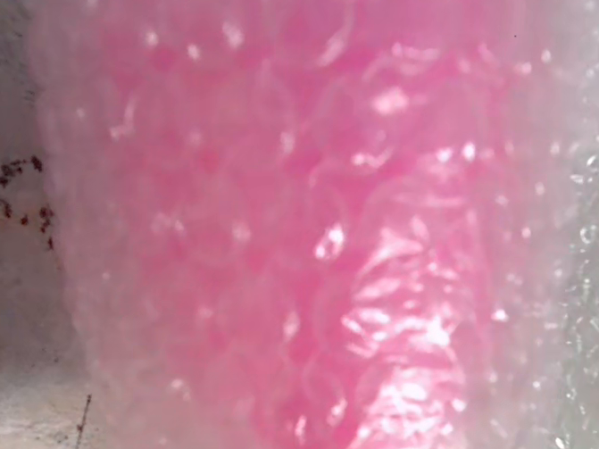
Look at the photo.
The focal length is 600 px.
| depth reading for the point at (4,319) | 140mm |
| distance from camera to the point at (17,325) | 141mm |
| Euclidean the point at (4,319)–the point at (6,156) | 33mm |
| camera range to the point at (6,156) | 141mm |
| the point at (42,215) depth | 143mm |
